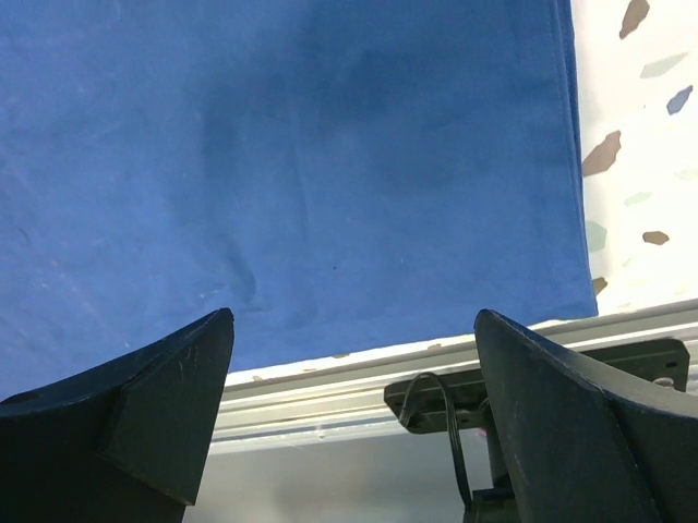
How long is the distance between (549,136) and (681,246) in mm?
107

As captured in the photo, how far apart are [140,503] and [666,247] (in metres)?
0.25

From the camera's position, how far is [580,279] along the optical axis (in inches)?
8.39

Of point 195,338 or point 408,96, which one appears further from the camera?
point 408,96

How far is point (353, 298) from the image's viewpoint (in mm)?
253

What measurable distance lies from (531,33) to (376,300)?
15.4cm

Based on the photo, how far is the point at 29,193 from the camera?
210 millimetres

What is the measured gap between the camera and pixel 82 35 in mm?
152

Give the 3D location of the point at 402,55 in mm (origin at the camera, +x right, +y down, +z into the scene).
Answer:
(16, -77, 154)

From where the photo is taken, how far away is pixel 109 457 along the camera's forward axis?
0.08 metres

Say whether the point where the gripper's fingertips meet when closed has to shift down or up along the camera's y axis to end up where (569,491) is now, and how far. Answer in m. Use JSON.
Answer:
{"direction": "down", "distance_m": 0.027}

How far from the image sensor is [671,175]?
188mm

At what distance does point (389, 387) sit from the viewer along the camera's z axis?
0.33 meters

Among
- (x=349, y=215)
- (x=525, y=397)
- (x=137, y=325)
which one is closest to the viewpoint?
(x=525, y=397)

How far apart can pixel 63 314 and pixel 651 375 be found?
0.40m

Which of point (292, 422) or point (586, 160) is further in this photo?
point (292, 422)

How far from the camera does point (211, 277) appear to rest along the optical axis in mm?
249

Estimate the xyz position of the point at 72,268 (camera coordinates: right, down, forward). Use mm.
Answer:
(-171, 0, 254)

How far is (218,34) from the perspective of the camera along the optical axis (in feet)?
0.49

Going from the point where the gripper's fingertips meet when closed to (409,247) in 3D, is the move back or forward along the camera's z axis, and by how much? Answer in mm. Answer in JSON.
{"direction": "forward", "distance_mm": 72}

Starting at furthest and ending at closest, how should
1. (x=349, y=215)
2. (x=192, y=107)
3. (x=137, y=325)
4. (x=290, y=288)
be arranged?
(x=137, y=325) → (x=290, y=288) → (x=349, y=215) → (x=192, y=107)

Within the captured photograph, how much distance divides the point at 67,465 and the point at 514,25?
0.552ft

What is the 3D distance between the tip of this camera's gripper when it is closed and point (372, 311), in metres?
0.11

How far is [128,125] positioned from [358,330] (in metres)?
0.17

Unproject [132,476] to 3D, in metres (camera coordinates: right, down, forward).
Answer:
(-0.045, 0.041, 0.084)

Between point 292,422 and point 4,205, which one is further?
point 292,422

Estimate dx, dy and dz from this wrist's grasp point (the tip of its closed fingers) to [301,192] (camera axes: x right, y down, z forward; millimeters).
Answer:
(-25, -54, 53)
